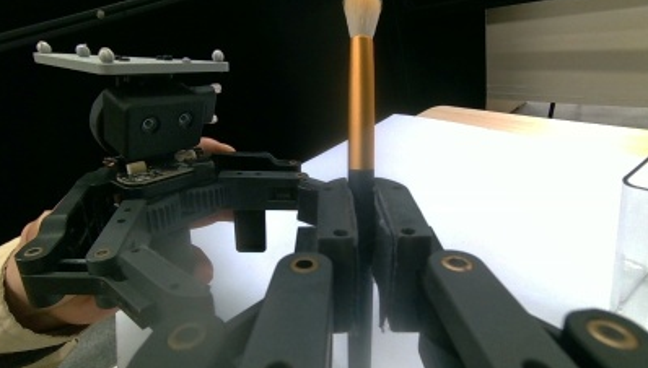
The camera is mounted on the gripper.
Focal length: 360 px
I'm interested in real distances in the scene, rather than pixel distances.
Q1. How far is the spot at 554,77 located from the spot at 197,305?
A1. 171 centimeters

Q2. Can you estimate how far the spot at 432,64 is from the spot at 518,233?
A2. 129 centimeters

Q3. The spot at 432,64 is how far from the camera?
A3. 144 centimeters

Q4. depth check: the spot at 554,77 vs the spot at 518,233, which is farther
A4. The spot at 554,77

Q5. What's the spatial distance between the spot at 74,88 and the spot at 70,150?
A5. 18 centimeters

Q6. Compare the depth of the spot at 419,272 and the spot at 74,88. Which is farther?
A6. The spot at 74,88

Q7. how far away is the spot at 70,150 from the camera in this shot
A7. 107 centimeters

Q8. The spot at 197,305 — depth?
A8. 10 centimeters

